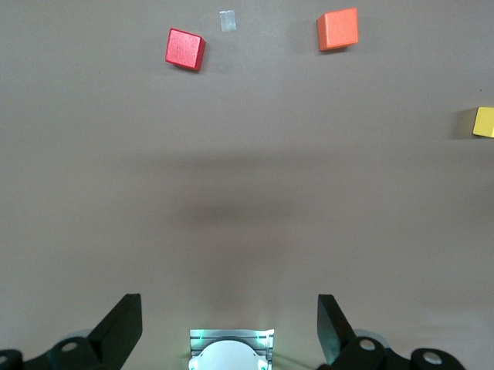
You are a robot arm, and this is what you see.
Q1. If the small deep red matte cube at (186, 46) were packed so it is in the same image column as the orange cube at (336, 26), would that mean pushing it left?
A1. no

Q2. If a cloth is pulled across the picture starting from the right edge, which gets covered first: the orange cube at (336, 26) or the small deep red matte cube at (186, 46)?
A2. the orange cube

